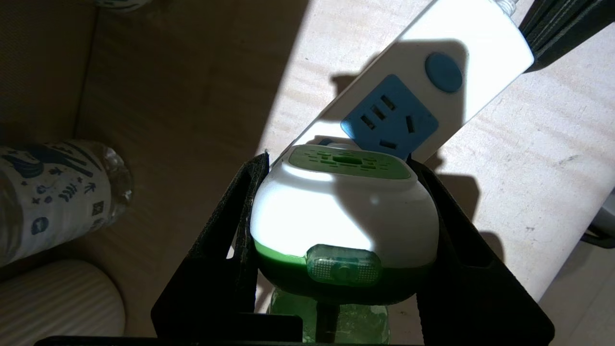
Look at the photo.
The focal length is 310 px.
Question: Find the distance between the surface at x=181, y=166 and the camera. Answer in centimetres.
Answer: 22.9 centimetres

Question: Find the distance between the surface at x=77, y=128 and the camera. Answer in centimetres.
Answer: 24.6 centimetres

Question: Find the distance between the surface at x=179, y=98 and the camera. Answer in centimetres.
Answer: 22.1 centimetres

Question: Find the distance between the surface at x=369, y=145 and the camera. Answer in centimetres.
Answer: 13.0 centimetres

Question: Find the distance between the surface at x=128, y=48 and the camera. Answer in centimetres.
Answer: 22.4 centimetres

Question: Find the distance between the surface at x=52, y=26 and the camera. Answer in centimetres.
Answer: 20.5 centimetres

